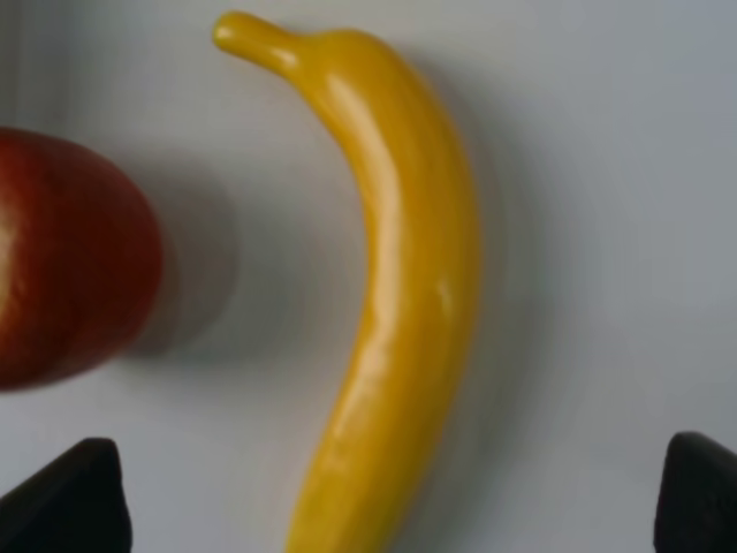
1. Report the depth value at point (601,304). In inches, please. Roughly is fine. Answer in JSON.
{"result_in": 10}
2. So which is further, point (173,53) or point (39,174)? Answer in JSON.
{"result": "point (173,53)"}
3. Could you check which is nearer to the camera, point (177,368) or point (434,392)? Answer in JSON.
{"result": "point (434,392)"}
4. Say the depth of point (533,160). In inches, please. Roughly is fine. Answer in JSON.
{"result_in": 10}
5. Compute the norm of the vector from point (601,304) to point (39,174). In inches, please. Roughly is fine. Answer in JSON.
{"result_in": 8}
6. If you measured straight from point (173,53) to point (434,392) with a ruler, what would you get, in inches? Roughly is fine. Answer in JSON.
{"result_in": 6}
